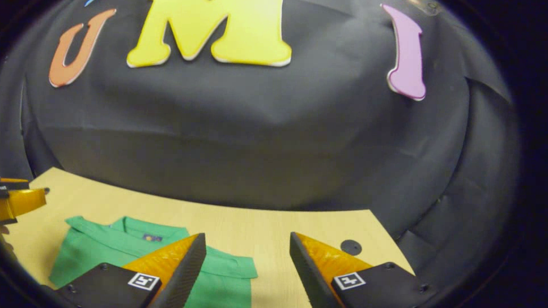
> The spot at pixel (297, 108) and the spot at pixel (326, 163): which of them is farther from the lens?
The spot at pixel (326, 163).
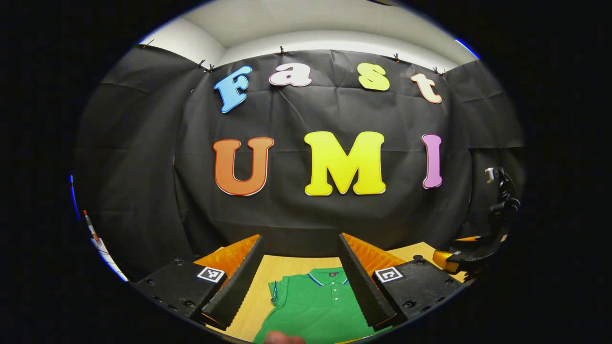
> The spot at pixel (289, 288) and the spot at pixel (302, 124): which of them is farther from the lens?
The spot at pixel (302, 124).
